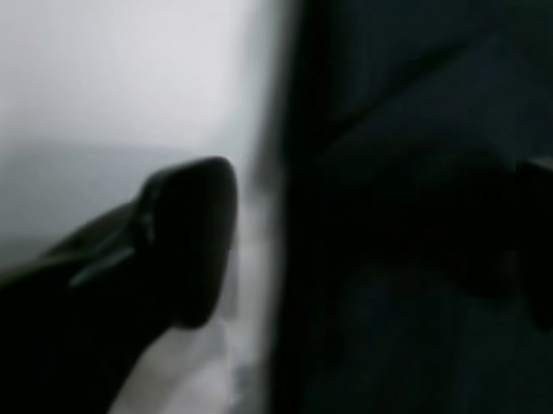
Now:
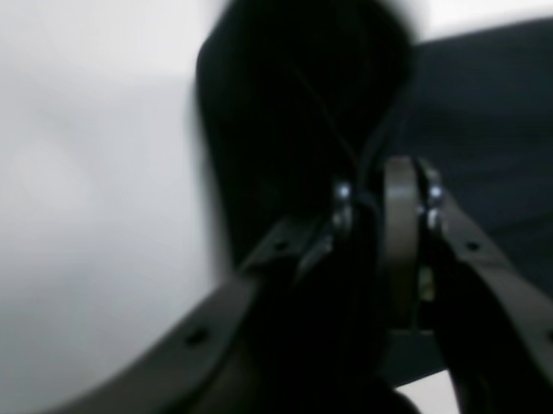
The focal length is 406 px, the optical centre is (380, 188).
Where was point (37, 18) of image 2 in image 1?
out of view
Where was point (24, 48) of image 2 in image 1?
out of view
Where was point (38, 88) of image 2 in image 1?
out of view
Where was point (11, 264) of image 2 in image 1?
[186, 132]
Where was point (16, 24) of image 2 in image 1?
out of view
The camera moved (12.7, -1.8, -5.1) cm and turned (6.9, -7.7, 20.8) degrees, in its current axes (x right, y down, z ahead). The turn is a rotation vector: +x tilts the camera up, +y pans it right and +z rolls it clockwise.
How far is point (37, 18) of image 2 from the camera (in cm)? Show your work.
Same point in image 1: out of view, so can't triangulate
Depth by eye ≈ 19.3 cm
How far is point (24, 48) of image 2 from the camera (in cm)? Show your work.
Same point in image 1: out of view, so can't triangulate
Depth by eye ≈ 19.2 cm
